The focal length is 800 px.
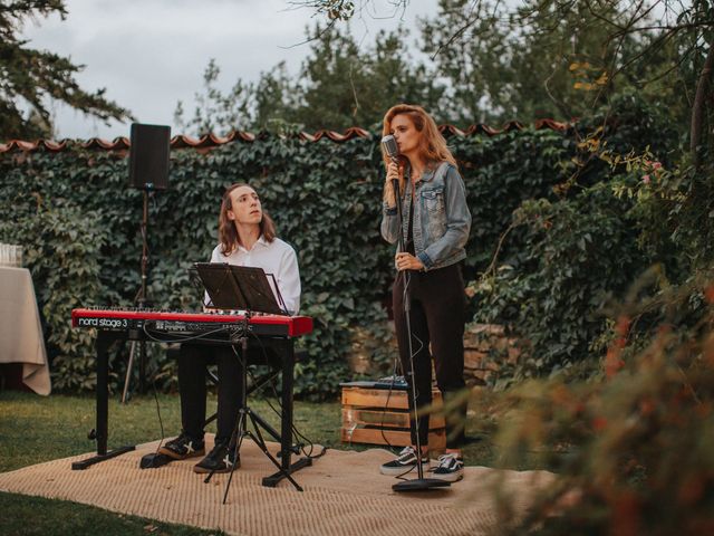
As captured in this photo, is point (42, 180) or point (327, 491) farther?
point (42, 180)

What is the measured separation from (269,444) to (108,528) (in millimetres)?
1867

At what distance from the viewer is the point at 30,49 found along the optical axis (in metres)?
12.1

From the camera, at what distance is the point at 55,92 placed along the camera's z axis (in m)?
12.5

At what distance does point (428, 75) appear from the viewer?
16516 mm

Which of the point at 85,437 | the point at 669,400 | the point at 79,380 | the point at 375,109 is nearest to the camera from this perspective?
the point at 669,400

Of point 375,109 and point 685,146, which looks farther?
point 375,109

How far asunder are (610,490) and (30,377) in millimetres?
6549

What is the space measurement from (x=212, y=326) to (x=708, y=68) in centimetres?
245

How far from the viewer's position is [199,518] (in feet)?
10.0

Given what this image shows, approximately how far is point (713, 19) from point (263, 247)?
2.40 m

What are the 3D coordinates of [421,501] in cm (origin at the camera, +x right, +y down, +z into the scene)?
(27, 97, 332)

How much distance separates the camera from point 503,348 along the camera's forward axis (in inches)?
238

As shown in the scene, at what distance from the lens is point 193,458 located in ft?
13.8

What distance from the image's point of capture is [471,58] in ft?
55.0

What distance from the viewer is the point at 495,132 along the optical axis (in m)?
6.54

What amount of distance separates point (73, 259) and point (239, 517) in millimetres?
4343

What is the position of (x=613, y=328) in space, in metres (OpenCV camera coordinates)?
(1.47, 0.35, 4.62)

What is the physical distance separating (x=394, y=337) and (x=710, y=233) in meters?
3.56

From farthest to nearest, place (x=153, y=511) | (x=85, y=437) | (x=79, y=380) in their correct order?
(x=79, y=380) > (x=85, y=437) > (x=153, y=511)

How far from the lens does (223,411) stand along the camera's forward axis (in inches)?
154

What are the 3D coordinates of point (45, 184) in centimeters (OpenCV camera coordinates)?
(-290, -77, 749)

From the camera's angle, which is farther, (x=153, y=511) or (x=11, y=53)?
(x=11, y=53)
